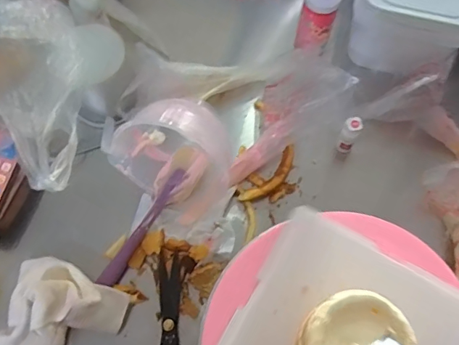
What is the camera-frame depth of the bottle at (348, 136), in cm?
66.6
